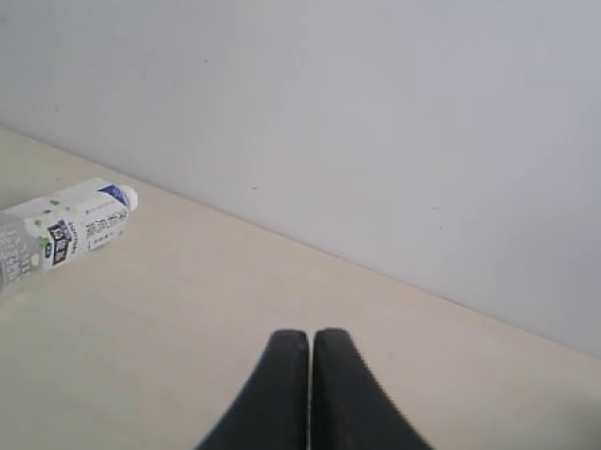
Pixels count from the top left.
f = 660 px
Determine whether the spot at column 523, row 105 is located at a distance greater than 49 in from the camera.
1) Yes 2) No
2)
How much further away from here is the spot at column 546, row 359 than the spot at column 196, row 321?
1) 5.6 in 2) 3.3 in 3) 9.6 in
1)
How long would a straight line from the spot at column 342, row 414 to the spot at column 342, row 197 be?
1) 46.2 in 2) 25.9 in
2)
how far apart the spot at column 546, row 359 and the spot at column 523, row 105
1) 4.1 in 2) 6.7 in 3) 2.5 in 4) 11.1 in
4)
Need the camera-distance difference: the spot at column 342, row 197 minus the spot at column 342, row 414.
1) 57.4 in 2) 25.7 in 3) 38.4 in 4) 17.2 in
2)
Please identify which of the spot at column 41, row 117 and the spot at column 69, row 305 is nearest the camera.
1) the spot at column 69, row 305 2) the spot at column 41, row 117
1)
